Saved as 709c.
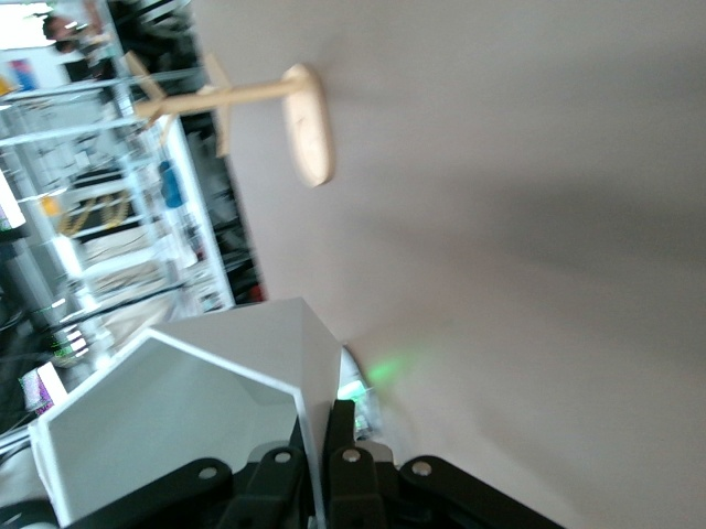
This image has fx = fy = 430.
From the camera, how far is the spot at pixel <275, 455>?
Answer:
~0.118 metres
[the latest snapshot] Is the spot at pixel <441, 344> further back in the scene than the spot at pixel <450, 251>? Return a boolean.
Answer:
true
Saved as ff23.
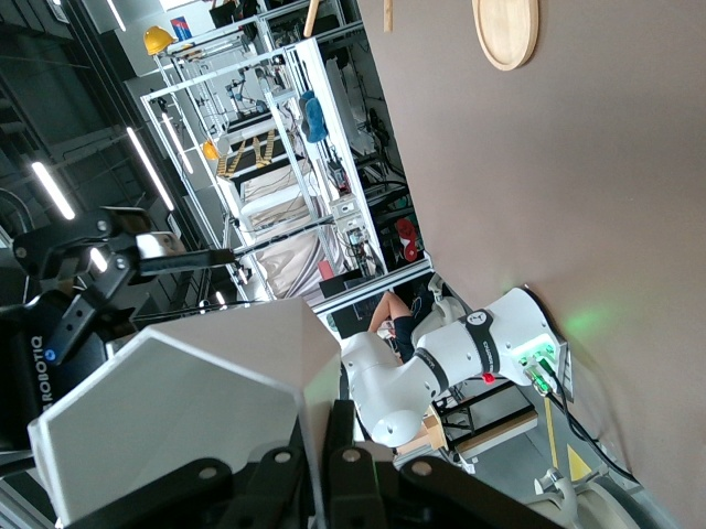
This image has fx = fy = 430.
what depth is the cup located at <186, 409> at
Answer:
~0.178 metres
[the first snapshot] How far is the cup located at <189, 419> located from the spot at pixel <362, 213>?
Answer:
~0.591 metres
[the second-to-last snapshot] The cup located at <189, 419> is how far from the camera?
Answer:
~0.182 metres
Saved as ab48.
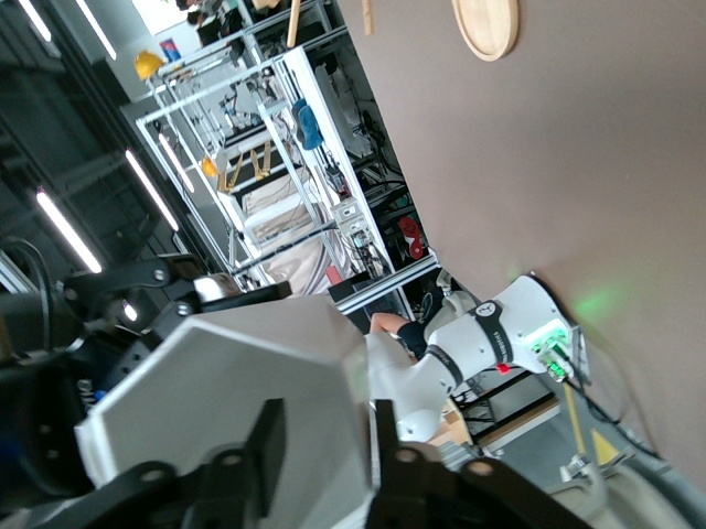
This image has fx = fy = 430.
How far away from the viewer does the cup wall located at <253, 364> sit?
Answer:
~0.159 metres
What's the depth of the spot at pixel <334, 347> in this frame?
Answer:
~0.163 metres
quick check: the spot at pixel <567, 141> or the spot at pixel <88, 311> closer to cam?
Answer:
the spot at pixel <88, 311>
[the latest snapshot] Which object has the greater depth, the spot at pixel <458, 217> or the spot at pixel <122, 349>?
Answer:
the spot at pixel <458, 217>
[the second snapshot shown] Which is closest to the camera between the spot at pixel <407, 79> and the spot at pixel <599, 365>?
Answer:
the spot at pixel <599, 365>
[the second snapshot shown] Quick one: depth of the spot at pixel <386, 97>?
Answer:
~1.290 metres
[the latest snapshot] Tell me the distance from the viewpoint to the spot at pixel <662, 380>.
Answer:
~0.630 metres
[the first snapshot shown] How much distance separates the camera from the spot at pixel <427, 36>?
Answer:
~0.464 metres
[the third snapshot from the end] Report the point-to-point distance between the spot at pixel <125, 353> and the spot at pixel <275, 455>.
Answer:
~0.082 metres
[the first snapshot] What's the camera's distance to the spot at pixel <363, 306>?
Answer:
~0.890 metres
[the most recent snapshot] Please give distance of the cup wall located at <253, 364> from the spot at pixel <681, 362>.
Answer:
~0.635 metres
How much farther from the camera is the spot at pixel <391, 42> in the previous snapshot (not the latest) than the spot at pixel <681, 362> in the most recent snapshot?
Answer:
0.501 metres
